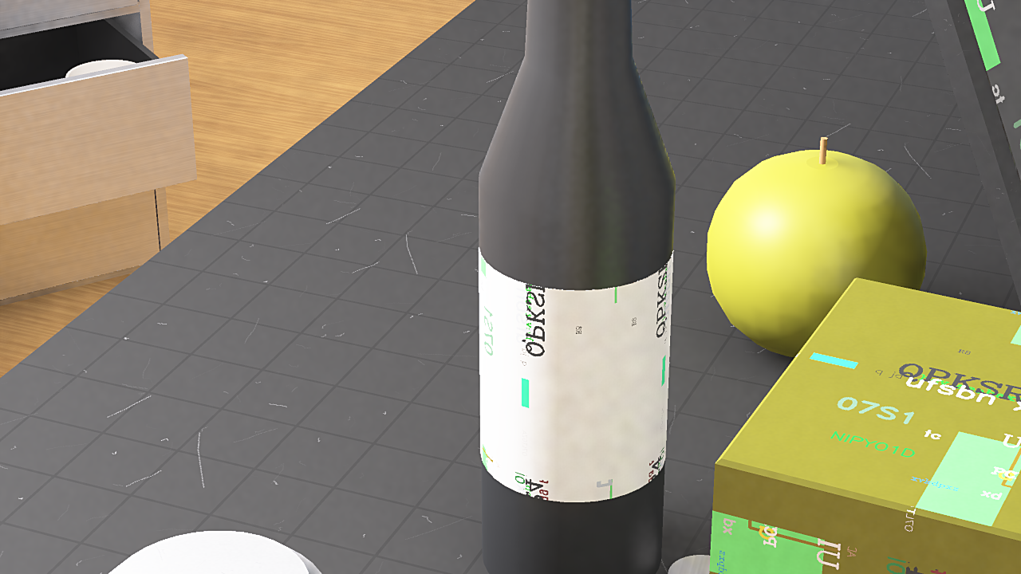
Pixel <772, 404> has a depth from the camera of 37.1 centimetres.
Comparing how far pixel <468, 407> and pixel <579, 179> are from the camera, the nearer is pixel <579, 179>.
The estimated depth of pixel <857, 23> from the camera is 115.1 centimetres.
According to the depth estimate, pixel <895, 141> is 101.1 centimetres from the camera.
